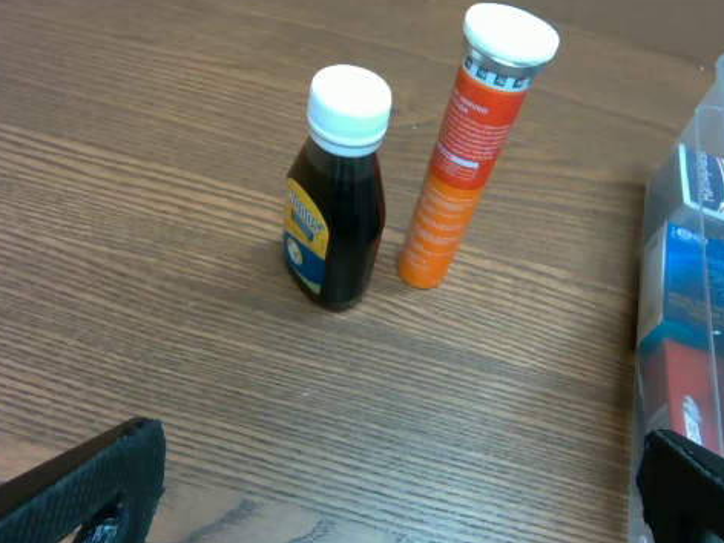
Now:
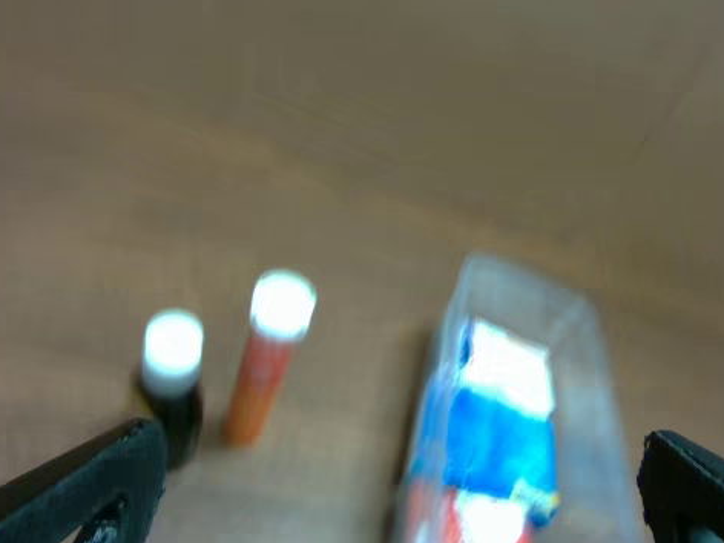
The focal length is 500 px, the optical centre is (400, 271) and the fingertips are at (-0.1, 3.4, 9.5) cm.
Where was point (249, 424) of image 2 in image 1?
[436, 249]
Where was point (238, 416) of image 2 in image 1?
[420, 244]
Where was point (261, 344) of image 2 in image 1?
[478, 93]
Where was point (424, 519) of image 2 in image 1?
[688, 394]
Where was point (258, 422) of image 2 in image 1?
[450, 250]
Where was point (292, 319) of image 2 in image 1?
[527, 53]
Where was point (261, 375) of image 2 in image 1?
[466, 158]
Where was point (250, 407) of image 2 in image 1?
[441, 222]
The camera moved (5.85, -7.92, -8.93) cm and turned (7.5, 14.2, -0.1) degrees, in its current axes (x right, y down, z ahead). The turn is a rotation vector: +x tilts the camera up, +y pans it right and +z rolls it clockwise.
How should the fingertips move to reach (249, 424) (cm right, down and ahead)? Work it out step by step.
Same point in image 1: (436, 249)
Lens distortion: small
Corrected for the turn = (436, 249) rotated by (-7.5, -14.2, 0.1) degrees = (311, 315)
Shift in y = 315 - 424 = -109 px
Pixels from centre = 315 - 271 = 44 px
Depth = (focal length · move down - pixels from centre · move ahead) / shift = (500 · (-7.92) - 44 · (-8.93)) / (-109) = (-3960 - (-392.92)) / (-109) = -3567.08 / (-109) = 32.7 cm
Right of the camera = (x - centre x) · depth / focal length = (249 - 400) · 32.7 / 500 = -9.9 cm
Down from the camera = (y - centre y) · depth / focal length = (424 - 271) · 32.7 / 500 = 10.0 cm
From the fingertips = (right, down, depth) - fingertips = (-9.9, 10.0, 32.7) - (-0.1, 3.4, 9.5) = (-9.8, 6.6, 23.2) cm
Is that point where the fingertips would close? no
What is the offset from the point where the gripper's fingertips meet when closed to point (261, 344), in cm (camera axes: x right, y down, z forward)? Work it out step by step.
Same point in image 1: (478, 93)
Lens distortion: small
Corrected for the turn = (478, 93) rotated by (-7.5, -14.2, 0.1) degrees = (353, 165)
Shift in y = 165 - 344 = -179 px
Pixels from centre = 165 - 271 = -106 px
Depth = (focal length · move down - pixels from centre · move ahead) / shift = (500 · (-7.92) - (-106) · (-8.93)) / (-179) = (-3960 - 946.58) / (-179) = -4906.58 / (-179) = 27.4 cm
Right of the camera = (x - centre x) · depth / focal length = (261 - 400) · 27.4 / 500 = -7.6 cm
Down from the camera = (y - centre y) · depth / focal length = (344 - 271) · 27.4 / 500 = 4.0 cm
From the fingertips = (right, down, depth) - fingertips = (-7.6, 4.0, 27.4) - (-0.1, 3.4, 9.5) = (-7.5, 0.6, 17.9) cm
Is that point where the fingertips would close? no
